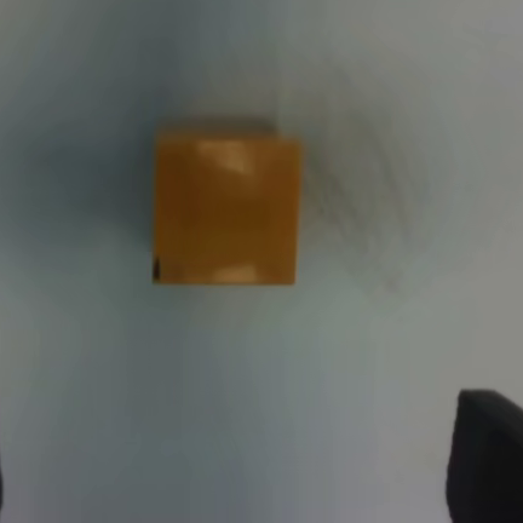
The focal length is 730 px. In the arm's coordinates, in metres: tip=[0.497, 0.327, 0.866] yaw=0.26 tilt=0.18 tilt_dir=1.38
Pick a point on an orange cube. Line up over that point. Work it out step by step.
Orange cube: pixel (226, 180)
Where the gripper would land: (196, 268)
Gap right in the picture ≈ 0.009 m
Gap up in the picture ≈ 0.025 m
Picture right, in the arm's axes = (cos(yaw), sin(yaw)) = (cos(0.26), sin(0.26)) = (0.966, 0.257)
Picture up, in the arm's axes = (-sin(yaw), cos(yaw)) = (-0.257, 0.966)
Move = gap right × picture right + gap up × picture up = 0.009 × (0.966, 0.257) + 0.025 × (-0.257, 0.966) = (0.002, 0.026) m
New position = tip + move = (0.497, 0.327) + (0.002, 0.026) = (0.499, 0.353) m
Distance to move = √(0.002² + 0.026²) = 0.026 m
Lined up before the move (within 0.02 m)? 0.026 ≥ 0.02, so no
